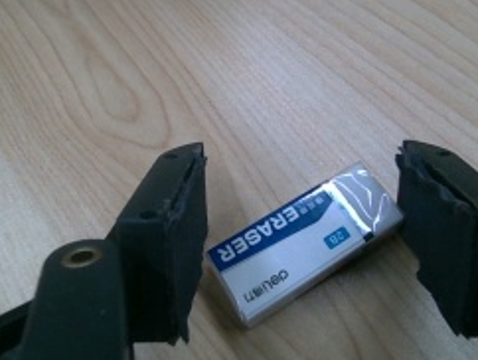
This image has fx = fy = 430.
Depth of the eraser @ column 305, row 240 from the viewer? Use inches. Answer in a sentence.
The distance from the camera to the eraser @ column 305, row 240 is 3.4 inches.
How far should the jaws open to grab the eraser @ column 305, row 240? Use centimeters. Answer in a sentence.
The physical width of the eraser @ column 305, row 240 comes out to 1.6 centimeters.
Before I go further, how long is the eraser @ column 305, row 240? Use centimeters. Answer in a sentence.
The true length of the eraser @ column 305, row 240, not its pixel size, is 3.9 centimeters.
